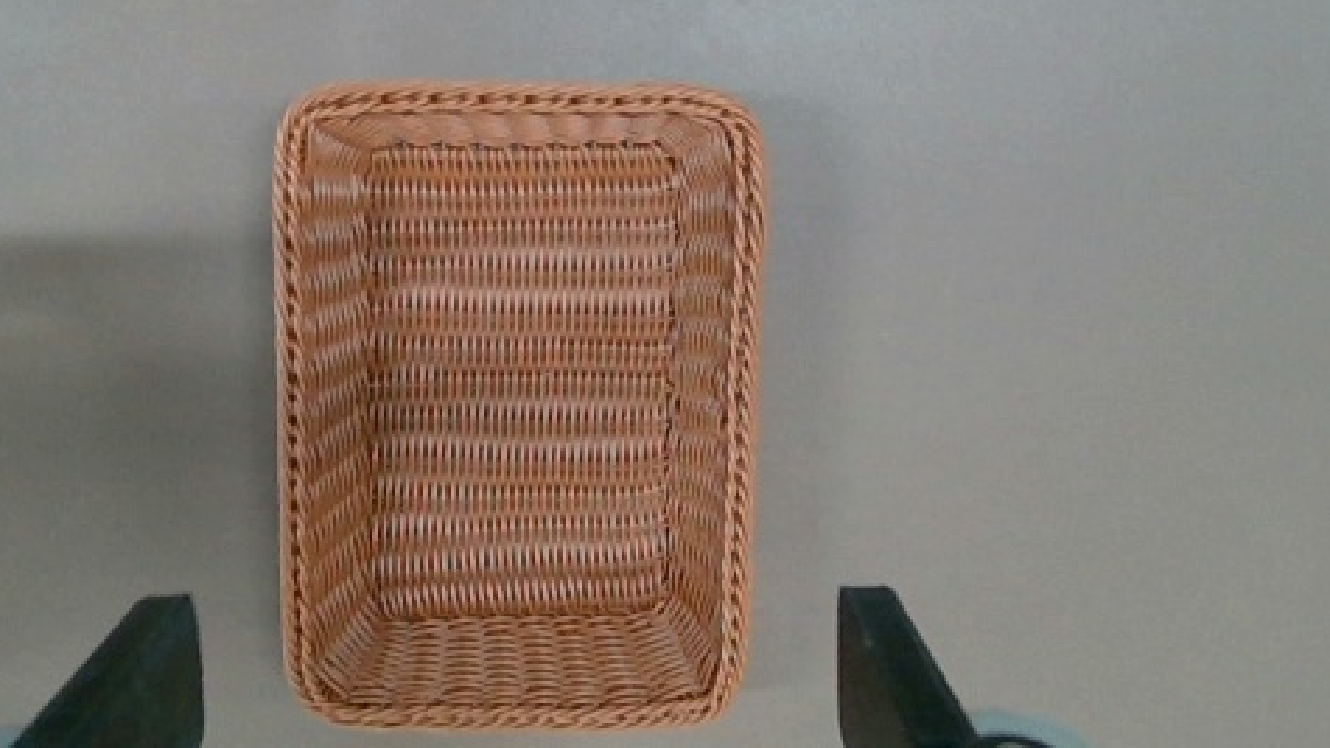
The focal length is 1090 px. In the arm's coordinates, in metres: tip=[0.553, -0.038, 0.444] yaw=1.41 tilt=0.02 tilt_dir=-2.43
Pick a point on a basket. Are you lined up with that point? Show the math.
Basket: pixel (519, 264)
Going straight down, the gripper lands at: (576, 240)
Offset right in the picture ≈ -0.031 m
Offset up in the picture ≈ -0.013 m
Picture right, in the arm's axes = (cos(yaw), sin(yaw)) = (cos(1.41), sin(1.41)) = (0.160, 0.987)
Picture up, in the arm's axes = (-sin(yaw), cos(yaw)) = (-0.987, 0.160)
Move = offset right × picture right + offset up × picture up = -0.031 × (0.160, 0.987) + (-0.013) × (-0.987, 0.160) = (0.008, -0.033) m
Goal = tip + move = (0.553, -0.038) + (0.008, -0.033) = (0.561, -0.071) m
Length of the move = √(0.008² + (-0.033)²) = 0.034 m
Lined up (within 0.02 m)? 0.034 ≥ 0.02, so no
